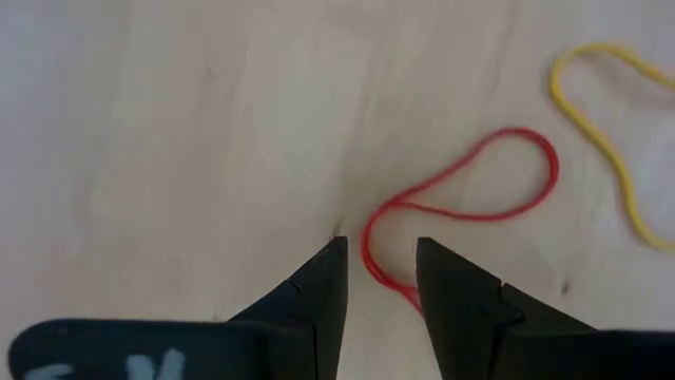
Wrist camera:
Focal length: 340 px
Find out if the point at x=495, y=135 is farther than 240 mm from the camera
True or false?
false
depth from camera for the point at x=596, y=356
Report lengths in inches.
Roughly 1.5 in from the viewpoint.
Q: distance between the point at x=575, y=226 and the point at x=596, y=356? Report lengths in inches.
About 4.1 in apart.
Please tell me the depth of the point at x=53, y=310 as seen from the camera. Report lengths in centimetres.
Around 14.1 cm.
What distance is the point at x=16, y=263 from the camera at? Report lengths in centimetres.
The depth is 14.1 cm.
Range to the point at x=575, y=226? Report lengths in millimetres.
Somewhere near 125 mm.
